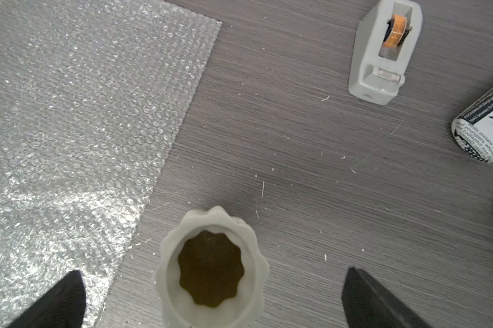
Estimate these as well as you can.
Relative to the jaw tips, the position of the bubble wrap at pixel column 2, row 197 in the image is higher.
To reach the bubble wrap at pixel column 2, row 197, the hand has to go left.
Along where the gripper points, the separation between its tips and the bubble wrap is 173 mm.
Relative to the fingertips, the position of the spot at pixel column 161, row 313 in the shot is lower.
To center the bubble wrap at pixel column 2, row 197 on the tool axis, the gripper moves 246 mm left and 111 mm down.
